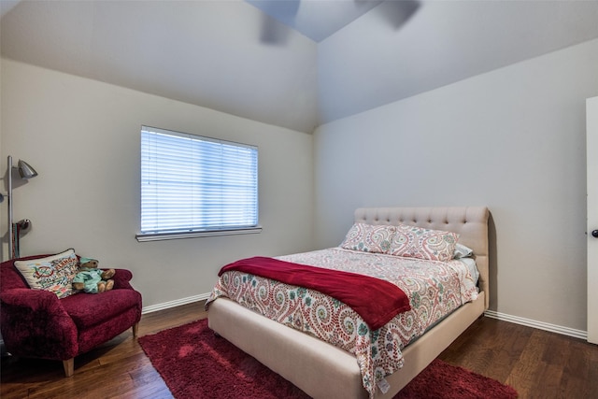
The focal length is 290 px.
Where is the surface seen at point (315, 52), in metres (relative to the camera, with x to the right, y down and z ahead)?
(0.21, -1.91, 3.72)

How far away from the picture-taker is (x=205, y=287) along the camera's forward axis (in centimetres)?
359

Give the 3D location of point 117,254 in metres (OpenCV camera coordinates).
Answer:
(-1.88, 0.57, 2.96)

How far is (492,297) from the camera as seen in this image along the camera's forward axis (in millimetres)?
2939

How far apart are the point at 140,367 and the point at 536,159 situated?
376 centimetres

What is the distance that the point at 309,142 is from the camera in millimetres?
4824

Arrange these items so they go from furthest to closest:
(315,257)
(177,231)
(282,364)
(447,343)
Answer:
(177,231) → (315,257) → (447,343) → (282,364)

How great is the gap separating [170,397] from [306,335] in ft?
2.91

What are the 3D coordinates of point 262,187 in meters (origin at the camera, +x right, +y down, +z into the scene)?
(-0.54, -0.18, 4.19)

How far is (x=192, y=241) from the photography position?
349 centimetres

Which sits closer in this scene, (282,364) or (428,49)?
(282,364)

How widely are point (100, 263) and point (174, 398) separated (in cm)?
178

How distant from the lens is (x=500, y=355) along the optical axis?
85.1 inches

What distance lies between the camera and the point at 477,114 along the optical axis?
3027 mm

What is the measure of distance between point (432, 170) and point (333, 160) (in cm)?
156

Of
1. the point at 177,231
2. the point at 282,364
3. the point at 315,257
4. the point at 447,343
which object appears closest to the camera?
the point at 282,364

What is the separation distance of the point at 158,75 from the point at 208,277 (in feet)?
7.91

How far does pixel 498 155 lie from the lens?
9.50 feet

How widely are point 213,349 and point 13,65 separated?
2.90 m

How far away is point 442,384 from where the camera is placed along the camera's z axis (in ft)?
5.88

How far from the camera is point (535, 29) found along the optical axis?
249 centimetres

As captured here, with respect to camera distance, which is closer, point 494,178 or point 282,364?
point 282,364

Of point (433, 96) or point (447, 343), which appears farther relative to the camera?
point (433, 96)
